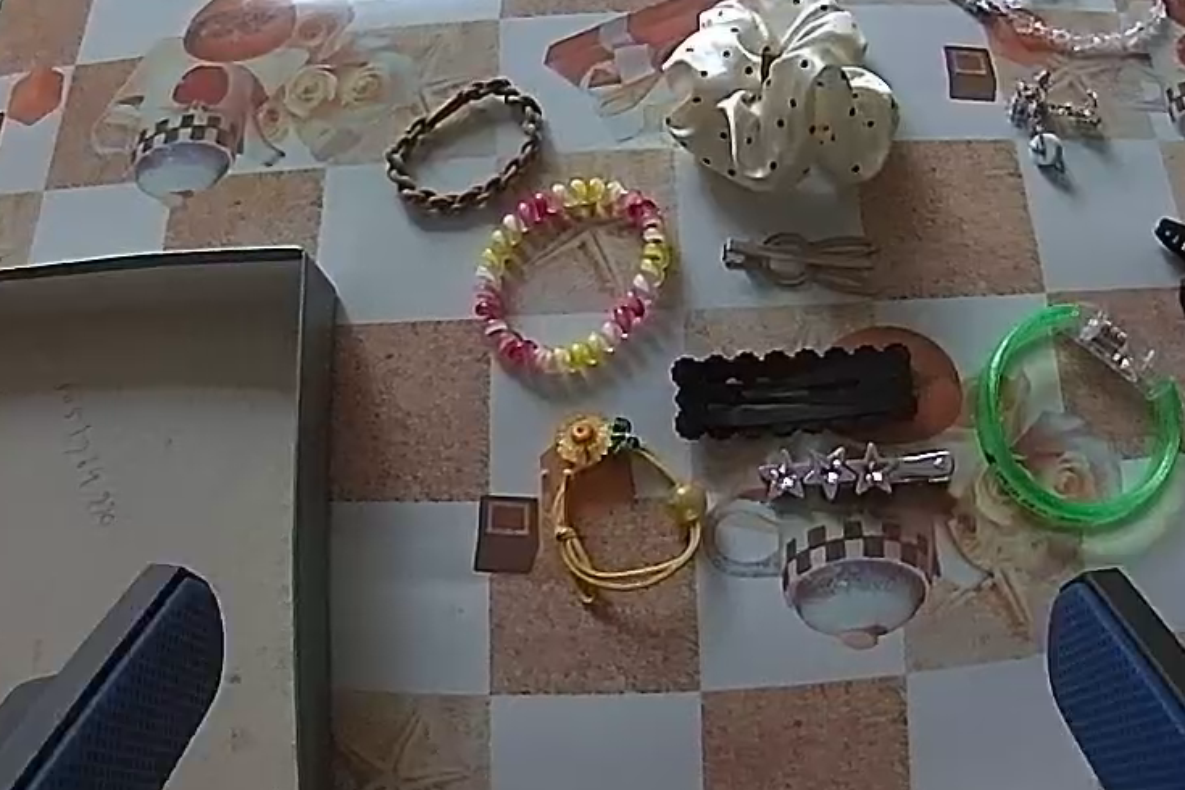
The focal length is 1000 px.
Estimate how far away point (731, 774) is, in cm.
28.8
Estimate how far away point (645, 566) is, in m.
0.314
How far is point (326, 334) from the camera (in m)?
0.335
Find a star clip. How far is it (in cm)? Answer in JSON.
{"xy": [856, 468], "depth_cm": 31.6}
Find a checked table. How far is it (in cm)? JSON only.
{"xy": [782, 735], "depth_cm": 29.2}
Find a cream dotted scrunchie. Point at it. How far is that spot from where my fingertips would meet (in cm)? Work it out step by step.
Where the fingertips would meet: at (630, 549), depth: about 13.1 cm
Cream dotted scrunchie: at (777, 102), depth: about 32.5 cm
Forward = object depth - fingertip depth = 32.5 - 13.1 = 19.4 cm
Right of the fingertips: about 4.9 cm
Down from the fingertips: about -9.7 cm
Total distance = sqrt(forward^2 + right^2 + down^2) = sqrt(19.4^2 + 4.9^2 + (-9.7)^2) = 22.2 cm
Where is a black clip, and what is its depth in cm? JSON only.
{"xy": [790, 390], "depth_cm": 33.0}
